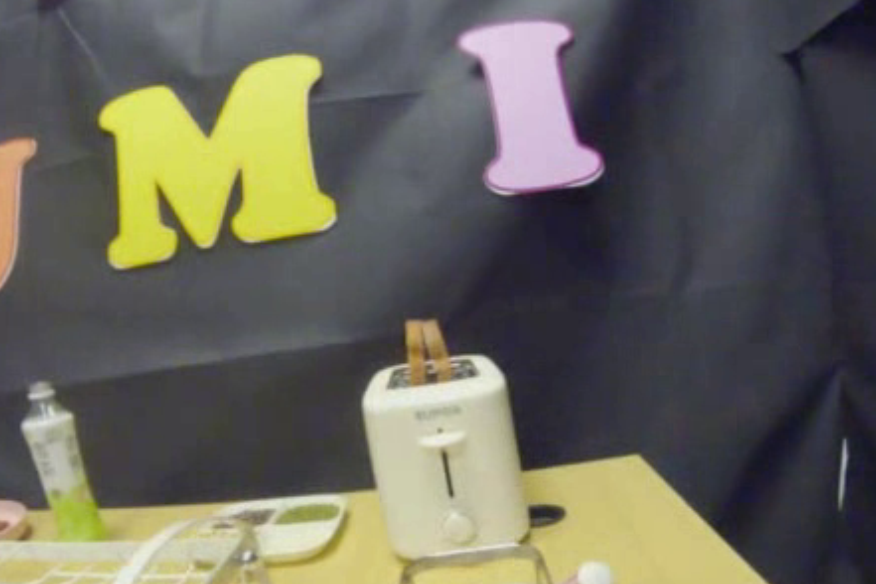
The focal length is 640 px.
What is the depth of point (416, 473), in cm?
50.2
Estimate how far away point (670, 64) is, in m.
0.861
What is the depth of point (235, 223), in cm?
78.6
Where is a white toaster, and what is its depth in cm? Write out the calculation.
Location: (439, 426)
Edge pixels: (371, 467), (514, 443)
Apparent size = √((514 − 371)² + (467 − 443)²) = 145 px
True size ≈ 11.9 cm
Distance from the camera = focal length × true size / apparent size = 640 × 11.9 / 145 = 52.5 cm
